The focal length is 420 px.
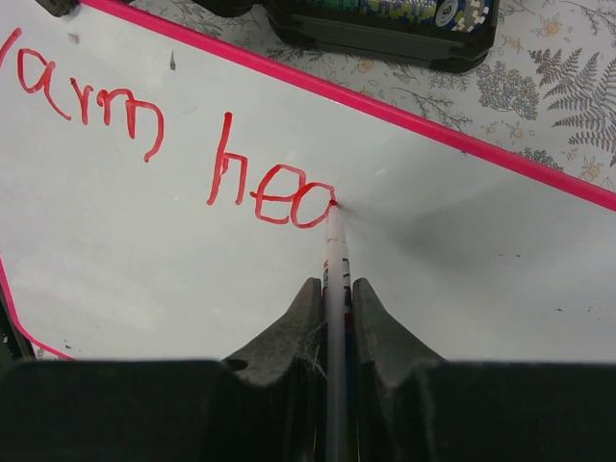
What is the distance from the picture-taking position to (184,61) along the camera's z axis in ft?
0.607

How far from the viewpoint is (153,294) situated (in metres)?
0.278

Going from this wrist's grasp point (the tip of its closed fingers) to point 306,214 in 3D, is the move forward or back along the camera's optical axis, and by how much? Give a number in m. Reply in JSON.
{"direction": "forward", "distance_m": 0.054}

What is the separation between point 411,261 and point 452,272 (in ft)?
0.065

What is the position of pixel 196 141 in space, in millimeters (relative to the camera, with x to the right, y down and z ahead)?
(-53, -43, 204)

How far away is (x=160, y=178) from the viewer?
22.4 cm

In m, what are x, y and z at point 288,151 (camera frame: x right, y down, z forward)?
(-0.008, -0.036, 0.189)

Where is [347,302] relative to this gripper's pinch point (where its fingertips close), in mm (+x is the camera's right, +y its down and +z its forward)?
(1, 0, -33)

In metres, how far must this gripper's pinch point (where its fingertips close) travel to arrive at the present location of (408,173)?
0.060

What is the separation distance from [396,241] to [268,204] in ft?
0.213

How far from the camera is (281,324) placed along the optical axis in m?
0.098

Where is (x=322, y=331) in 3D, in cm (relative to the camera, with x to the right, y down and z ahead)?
(0.4, 2.4, 9.8)

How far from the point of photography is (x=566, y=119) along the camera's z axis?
391 millimetres

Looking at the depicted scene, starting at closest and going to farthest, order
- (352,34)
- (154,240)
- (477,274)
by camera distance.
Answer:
(477,274) < (154,240) < (352,34)

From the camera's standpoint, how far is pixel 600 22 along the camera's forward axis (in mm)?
404

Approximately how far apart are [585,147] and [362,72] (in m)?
0.232

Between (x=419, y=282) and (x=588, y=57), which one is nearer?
(x=419, y=282)

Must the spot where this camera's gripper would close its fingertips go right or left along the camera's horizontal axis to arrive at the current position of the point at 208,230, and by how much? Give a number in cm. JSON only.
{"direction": "left", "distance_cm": 6.4}

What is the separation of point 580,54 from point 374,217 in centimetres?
36.7

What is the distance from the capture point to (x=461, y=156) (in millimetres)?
163

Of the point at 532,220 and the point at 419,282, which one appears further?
the point at 419,282

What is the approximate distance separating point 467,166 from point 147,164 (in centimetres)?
15.8

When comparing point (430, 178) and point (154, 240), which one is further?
point (154, 240)

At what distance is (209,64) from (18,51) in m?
0.107

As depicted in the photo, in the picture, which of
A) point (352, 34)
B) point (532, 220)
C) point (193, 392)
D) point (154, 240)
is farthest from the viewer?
point (352, 34)

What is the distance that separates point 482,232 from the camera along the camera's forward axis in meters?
0.174

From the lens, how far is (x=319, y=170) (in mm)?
188
